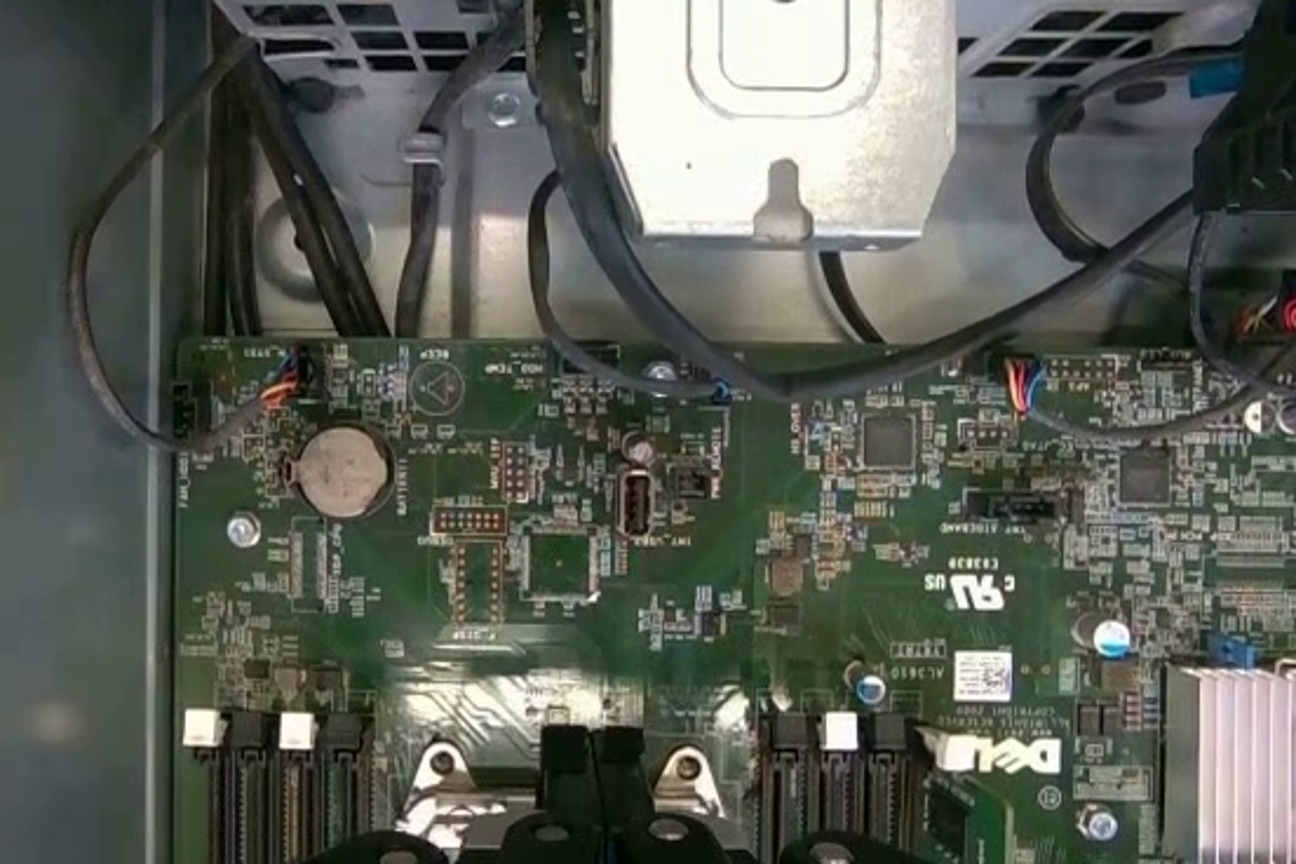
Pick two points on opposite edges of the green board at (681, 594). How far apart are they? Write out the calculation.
Physical size ≈ 22.7 cm
Edge pixels: (176, 515), (1162, 671)
Size in the image = √((1162 - 176)² + (671 - 515)²) = 998 px
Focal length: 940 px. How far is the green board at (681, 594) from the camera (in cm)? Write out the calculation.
Distance from the camera = focal length × physical size / size in the image = 940 × 22.7 / 998 = 21.4 cm
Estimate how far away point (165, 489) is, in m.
0.211
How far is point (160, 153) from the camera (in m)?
0.205
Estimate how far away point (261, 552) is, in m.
0.213
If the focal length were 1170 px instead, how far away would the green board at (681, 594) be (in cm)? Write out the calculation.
Distance from the camera = focal length × physical size / size in the image = 1170 × 22.7 / 998 = 26.6 cm
